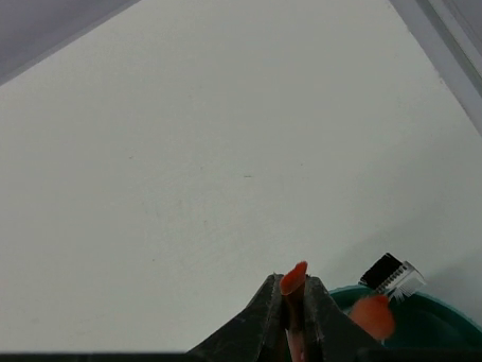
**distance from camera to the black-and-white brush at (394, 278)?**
Around 20.5 cm.

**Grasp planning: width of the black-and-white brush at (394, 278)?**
Around 2.4 cm.

